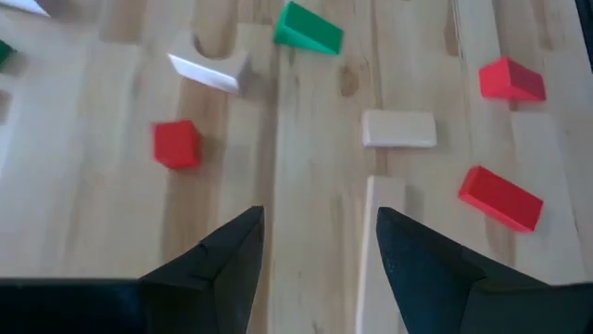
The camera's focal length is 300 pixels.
### Leave the rightmost of the two items and take the other. Which one gets taken, the plain wood block at (377, 311) or the red block at (488, 193)?
the plain wood block

### Would a left-to-right scan of this photo reach the plain wood block at (377, 311) before the red block at (488, 193)?
yes

